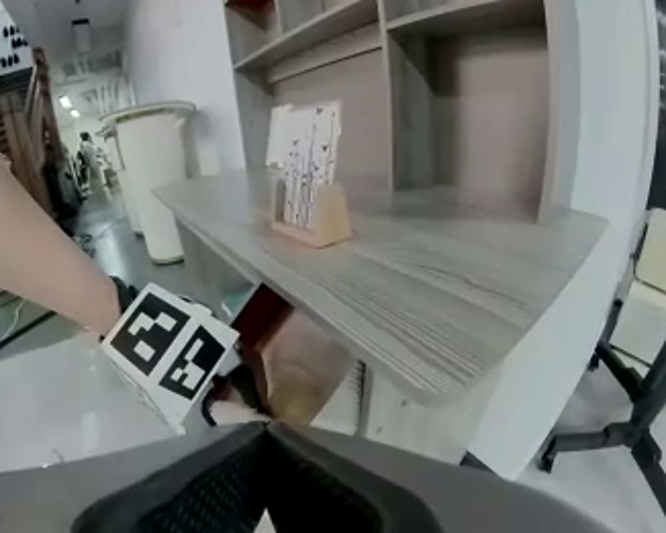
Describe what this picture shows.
A wide-angle indoor view shows a grey wood-grain desk with shelves above it, a wooden holder with patterned cards on top, and a person's arm beside a block with black and white markers.
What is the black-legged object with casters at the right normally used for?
It is normally used for sitting on and rolling around at a desk.
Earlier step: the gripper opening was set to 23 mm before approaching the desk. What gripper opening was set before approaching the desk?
The gripper opening was set to 23 mm.
Hey, which is nearer the camera, the surface at (101, 3) or the card stand near (309, 180)? Answer in a sentence.
The card stand near (309, 180) is closest.
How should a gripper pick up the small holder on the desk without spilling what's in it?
Grip its base gently, keep it upright
